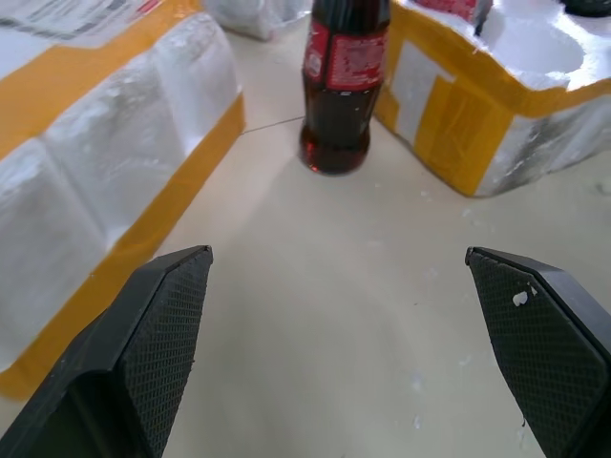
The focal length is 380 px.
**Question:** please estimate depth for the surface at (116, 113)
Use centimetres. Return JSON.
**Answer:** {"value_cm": 19.1}

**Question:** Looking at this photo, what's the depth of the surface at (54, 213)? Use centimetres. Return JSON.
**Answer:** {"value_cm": 17.2}

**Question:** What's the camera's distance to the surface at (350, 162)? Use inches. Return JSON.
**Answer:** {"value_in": 11.2}

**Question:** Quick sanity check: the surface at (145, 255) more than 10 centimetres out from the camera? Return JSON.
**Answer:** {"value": true}

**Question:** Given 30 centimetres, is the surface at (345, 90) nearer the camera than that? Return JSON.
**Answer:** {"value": true}

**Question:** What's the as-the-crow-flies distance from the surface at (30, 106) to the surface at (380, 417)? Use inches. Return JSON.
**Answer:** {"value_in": 8.7}

